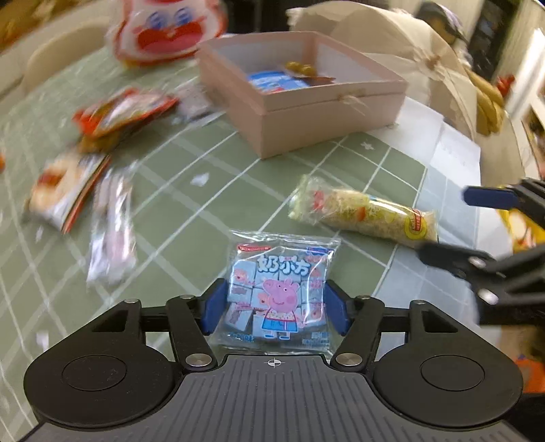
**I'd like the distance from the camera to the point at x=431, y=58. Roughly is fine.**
39 centimetres

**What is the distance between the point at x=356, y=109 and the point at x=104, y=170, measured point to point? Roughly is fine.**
27 centimetres

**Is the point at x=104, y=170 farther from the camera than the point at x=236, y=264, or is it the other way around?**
the point at x=104, y=170

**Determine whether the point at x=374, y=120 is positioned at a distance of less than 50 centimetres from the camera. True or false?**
true

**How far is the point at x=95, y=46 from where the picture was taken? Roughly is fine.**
51 centimetres

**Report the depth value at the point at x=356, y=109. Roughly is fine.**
23 centimetres

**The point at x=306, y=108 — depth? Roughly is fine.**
20 centimetres

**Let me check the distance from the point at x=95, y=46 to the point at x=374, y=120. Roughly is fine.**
86 centimetres

